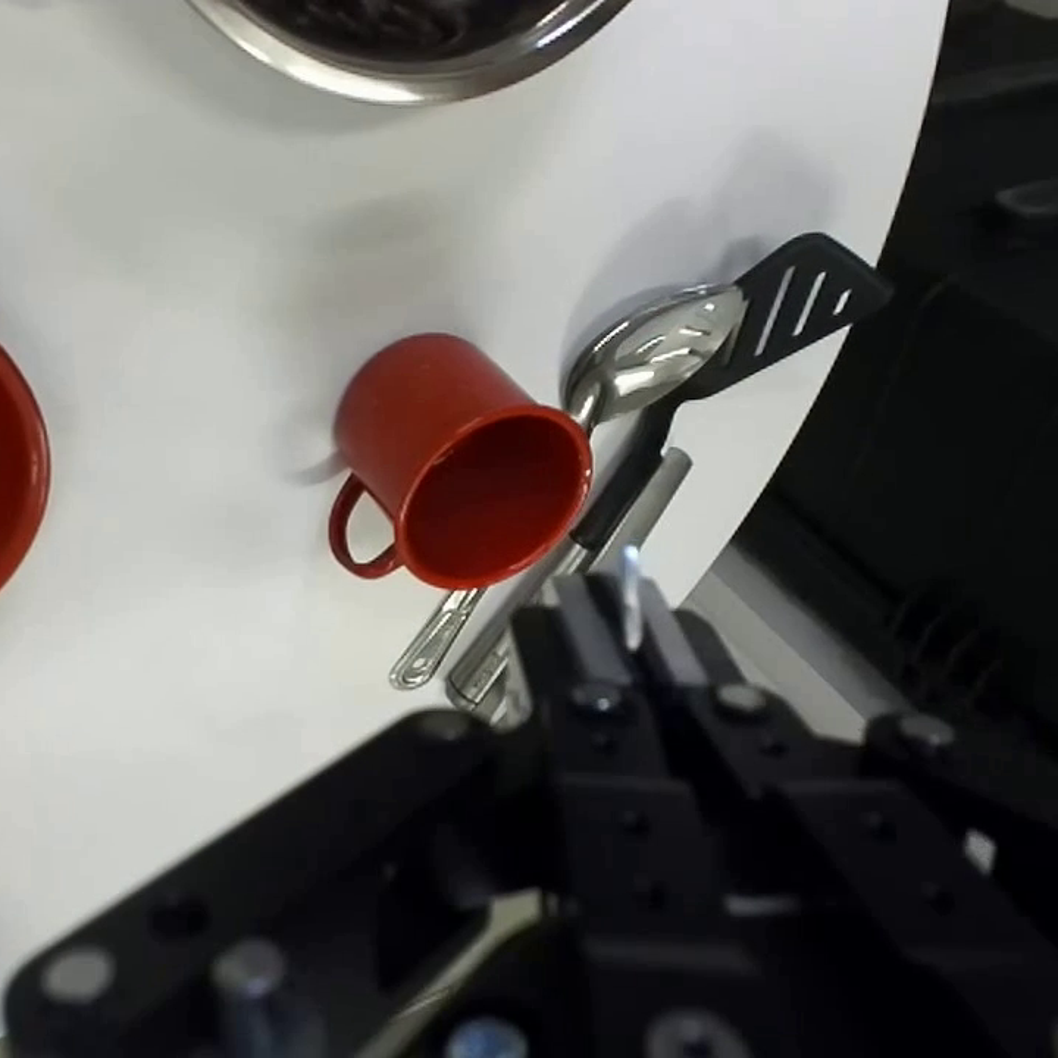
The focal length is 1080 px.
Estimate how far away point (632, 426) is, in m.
0.526
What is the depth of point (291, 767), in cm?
60.2
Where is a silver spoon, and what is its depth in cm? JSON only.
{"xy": [672, 335], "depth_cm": 47.8}
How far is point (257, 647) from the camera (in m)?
0.538
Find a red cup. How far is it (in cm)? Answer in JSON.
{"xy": [437, 435], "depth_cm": 40.3}
